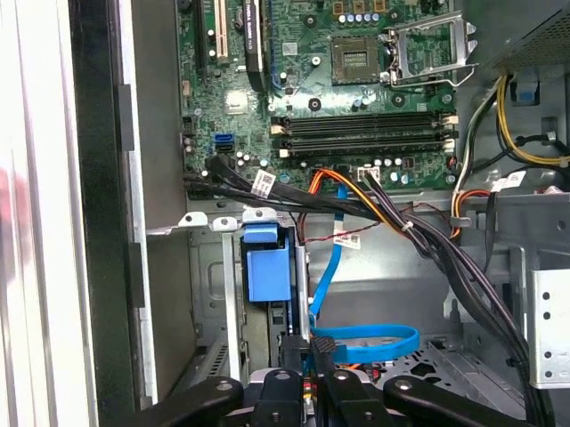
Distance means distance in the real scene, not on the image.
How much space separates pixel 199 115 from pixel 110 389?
0.748ft

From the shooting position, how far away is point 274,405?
94mm

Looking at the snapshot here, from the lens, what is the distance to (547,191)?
0.857 feet

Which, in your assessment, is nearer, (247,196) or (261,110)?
(247,196)

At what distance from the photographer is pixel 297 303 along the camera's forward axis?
0.630 ft

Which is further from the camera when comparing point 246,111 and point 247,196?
point 246,111

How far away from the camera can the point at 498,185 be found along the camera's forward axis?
0.253m

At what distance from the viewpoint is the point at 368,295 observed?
0.337 metres

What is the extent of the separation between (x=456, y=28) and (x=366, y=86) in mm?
85

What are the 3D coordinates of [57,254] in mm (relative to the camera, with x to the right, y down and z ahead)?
(-221, 37, 343)

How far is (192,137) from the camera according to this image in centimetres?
31.6

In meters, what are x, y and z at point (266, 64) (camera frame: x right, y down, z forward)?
(-0.012, -0.116, 0.267)

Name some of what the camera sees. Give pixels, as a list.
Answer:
- blue flat wire (381,352)

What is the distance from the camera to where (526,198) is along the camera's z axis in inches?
8.65

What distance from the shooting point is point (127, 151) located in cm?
16.8

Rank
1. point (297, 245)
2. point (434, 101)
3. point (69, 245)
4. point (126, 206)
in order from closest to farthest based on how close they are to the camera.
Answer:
point (126, 206), point (297, 245), point (434, 101), point (69, 245)

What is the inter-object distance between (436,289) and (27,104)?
433 millimetres

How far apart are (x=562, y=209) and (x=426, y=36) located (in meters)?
0.196
